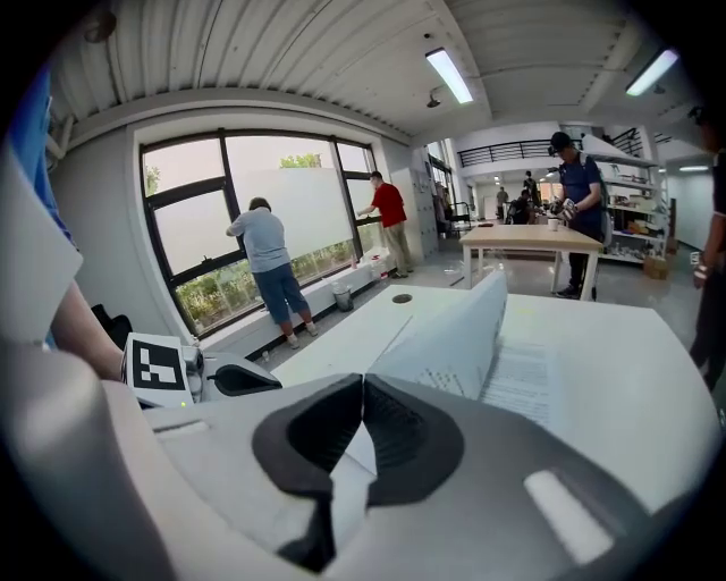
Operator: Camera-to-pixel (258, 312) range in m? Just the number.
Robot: 1.76
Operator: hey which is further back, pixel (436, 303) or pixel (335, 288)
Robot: pixel (335, 288)
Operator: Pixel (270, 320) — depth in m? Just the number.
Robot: 1.70
